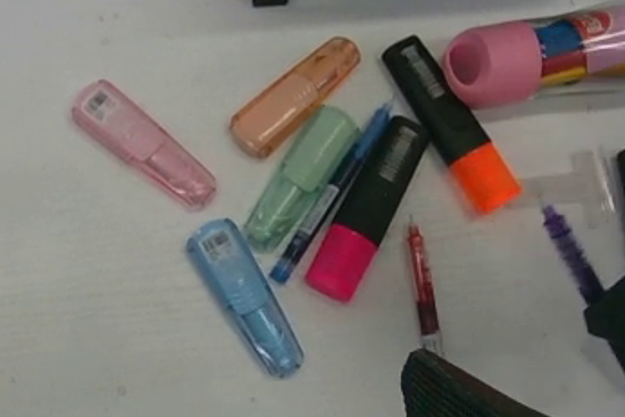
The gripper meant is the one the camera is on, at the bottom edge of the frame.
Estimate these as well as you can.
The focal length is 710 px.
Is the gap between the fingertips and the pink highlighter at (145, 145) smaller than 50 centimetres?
yes

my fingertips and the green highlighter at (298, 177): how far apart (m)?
0.232 metres

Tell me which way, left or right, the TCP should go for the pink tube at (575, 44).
right

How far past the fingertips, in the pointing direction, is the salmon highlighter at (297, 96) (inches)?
9.4 inches

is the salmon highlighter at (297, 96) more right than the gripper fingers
yes

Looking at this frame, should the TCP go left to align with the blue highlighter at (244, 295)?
no

